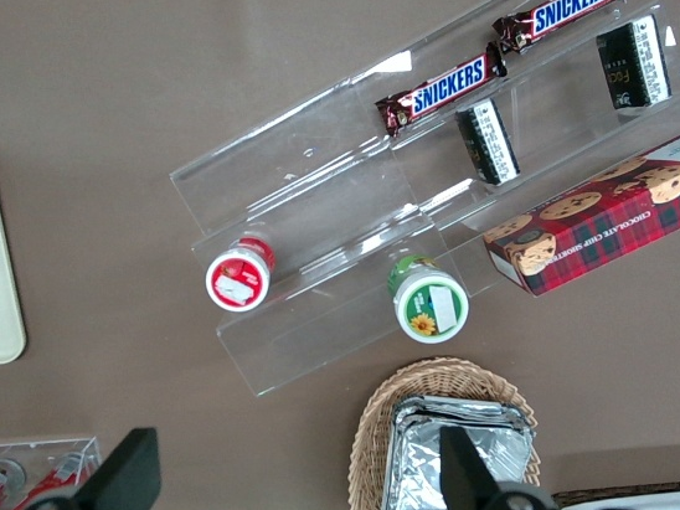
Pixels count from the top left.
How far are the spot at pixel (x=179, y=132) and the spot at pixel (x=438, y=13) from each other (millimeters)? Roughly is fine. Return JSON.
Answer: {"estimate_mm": 314}
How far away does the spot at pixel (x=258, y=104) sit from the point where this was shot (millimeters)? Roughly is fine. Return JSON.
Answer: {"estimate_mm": 554}
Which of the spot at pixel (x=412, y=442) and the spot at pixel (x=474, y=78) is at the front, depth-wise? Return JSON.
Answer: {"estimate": "spot at pixel (x=474, y=78)"}
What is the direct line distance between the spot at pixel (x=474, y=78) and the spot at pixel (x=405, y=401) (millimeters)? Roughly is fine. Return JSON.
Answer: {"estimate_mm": 365}
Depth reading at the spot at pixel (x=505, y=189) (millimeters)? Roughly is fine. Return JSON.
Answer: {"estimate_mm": 509}
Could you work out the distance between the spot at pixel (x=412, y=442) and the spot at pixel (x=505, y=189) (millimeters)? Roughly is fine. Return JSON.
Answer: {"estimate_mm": 296}
